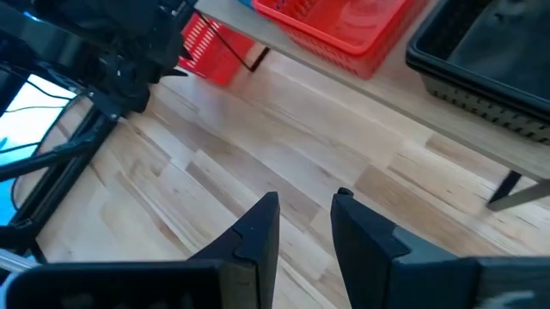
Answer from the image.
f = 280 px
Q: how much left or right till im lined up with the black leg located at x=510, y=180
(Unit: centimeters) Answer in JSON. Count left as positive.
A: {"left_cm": -24.6}
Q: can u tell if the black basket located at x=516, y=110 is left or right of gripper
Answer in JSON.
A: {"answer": "right"}
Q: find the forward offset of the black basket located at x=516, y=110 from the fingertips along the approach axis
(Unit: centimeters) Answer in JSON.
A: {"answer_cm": 5.5}
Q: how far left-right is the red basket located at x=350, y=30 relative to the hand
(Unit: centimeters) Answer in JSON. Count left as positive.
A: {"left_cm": -5.5}
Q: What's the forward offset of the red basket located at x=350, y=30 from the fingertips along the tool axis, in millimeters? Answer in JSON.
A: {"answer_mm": 188}
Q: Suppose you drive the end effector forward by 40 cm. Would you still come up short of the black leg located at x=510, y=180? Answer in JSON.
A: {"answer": false}
